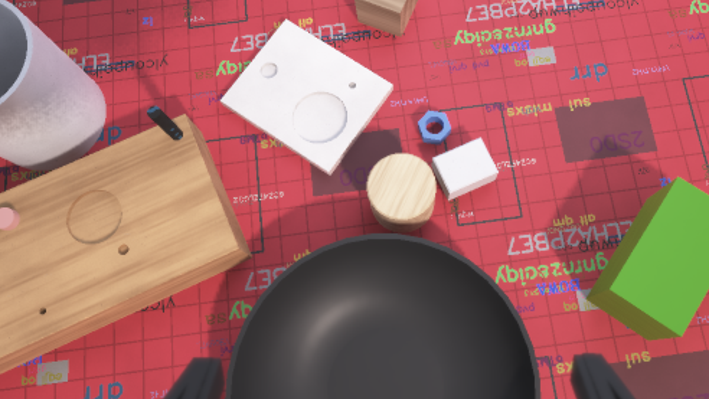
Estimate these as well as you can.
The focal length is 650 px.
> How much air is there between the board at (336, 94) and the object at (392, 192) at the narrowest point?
about 29 mm
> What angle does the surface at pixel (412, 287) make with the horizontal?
about 36°
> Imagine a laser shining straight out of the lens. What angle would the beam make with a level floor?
about 75°
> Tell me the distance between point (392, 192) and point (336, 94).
about 92 mm
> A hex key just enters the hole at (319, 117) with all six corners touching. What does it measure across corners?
about 37 mm
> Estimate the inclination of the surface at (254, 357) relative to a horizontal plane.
about 57°
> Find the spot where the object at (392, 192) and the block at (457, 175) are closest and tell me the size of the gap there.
about 6 mm
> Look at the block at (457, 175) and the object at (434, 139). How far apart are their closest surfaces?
about 12 mm
